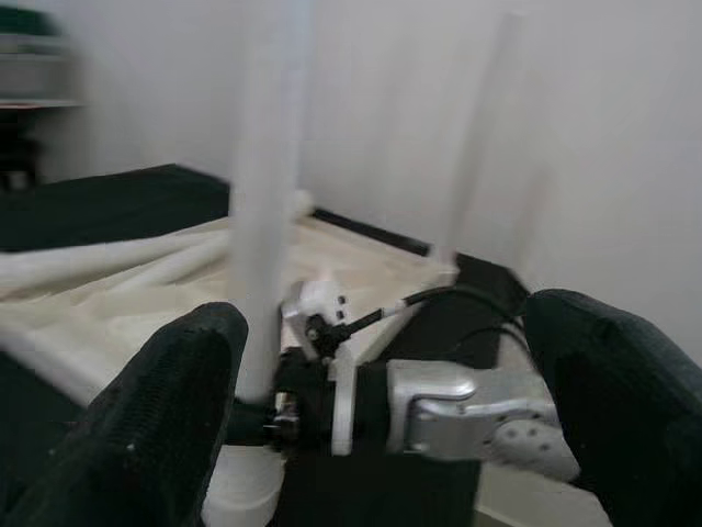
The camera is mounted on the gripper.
Could you estimate how far the spot at pixel <357, 48> is from the camera? Answer in a sentence.
The distance from the camera to the spot at pixel <357, 48> comes out to 85.0 centimeters.
Can you estimate how far the spot at pixel <192, 240> is from the spot at pixel <646, 329>? Answer in a sentence.
The distance from the spot at pixel <646, 329> to the spot at pixel <192, 240> is 58.9 centimeters.
Estimate depth: the spot at pixel <657, 393>. Answer in a sentence.
Measured from the camera, the spot at pixel <657, 393> is 6.4 centimeters away.
Quick one: depth of the spot at pixel <192, 240>? Answer in a sentence.
From the viewpoint of this photo, the spot at pixel <192, 240> is 59.7 centimeters away.
Which of the spot at pixel <600, 484> and the spot at pixel <136, 294> is the camera farther from? Answer in a sentence.
Between the spot at pixel <600, 484> and the spot at pixel <136, 294>, the greater distance from the camera belongs to the spot at pixel <136, 294>.
Estimate how far from the lens the spot at pixel <278, 350> is. Answer in a sentence.
From the lens, the spot at pixel <278, 350> is about 27.6 centimeters away.
In three-dimensional space, how far apart are the spot at pixel <278, 350> and the spot at pixel <600, 484>? Answer in a sentence.
In the real scene, the spot at pixel <278, 350> and the spot at pixel <600, 484> are separated by 22.2 centimeters, point to point.
i need the depth for the spot at pixel <646, 329>
Answer in a sentence.
Along the camera's viewing axis, the spot at pixel <646, 329> is 7.3 centimeters out.
